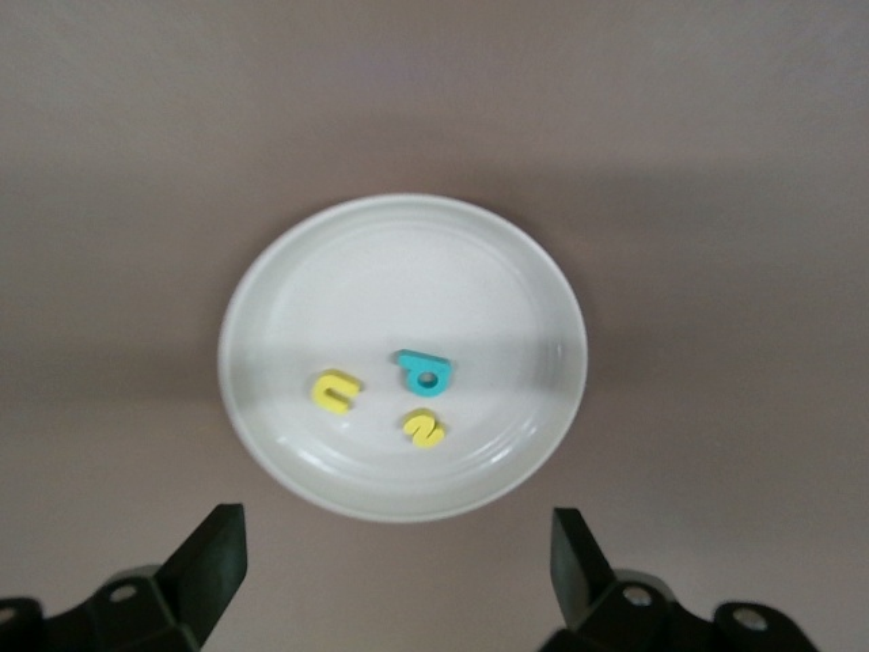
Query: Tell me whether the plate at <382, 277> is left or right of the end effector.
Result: left
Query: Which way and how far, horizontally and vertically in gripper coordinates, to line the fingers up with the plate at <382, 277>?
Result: left: 0.018 m and up: 0.072 m
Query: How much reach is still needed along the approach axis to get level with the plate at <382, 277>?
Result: 0.131 m
